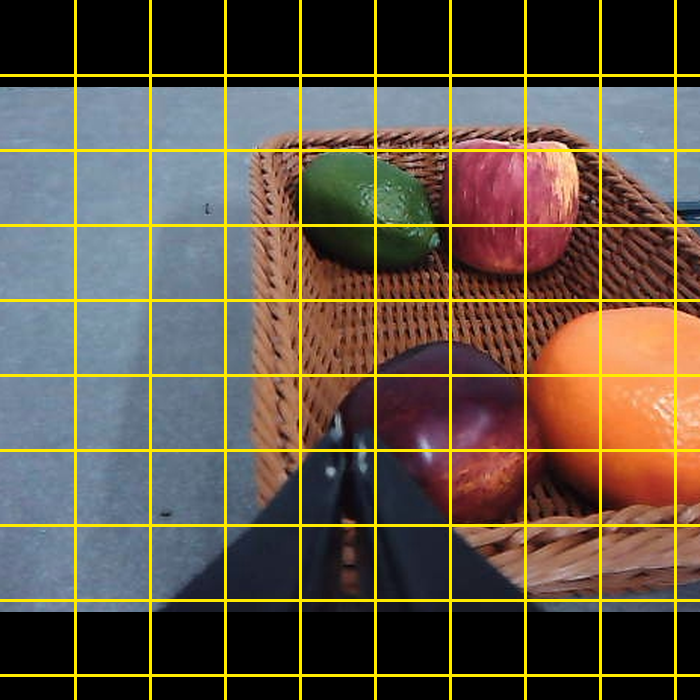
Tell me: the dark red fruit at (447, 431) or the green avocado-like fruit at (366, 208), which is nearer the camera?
Going with the dark red fruit.

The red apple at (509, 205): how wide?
Maybe 6.8 centimetres.

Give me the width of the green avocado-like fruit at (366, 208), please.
I'd estimate 8.2 centimetres.

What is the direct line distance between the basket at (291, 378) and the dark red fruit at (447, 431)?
That's roughly 5.2 centimetres.

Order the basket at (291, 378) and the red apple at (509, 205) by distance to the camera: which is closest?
Pretty sure it's the basket.

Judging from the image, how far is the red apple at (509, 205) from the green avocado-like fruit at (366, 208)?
About 7.0 centimetres, straight-line.

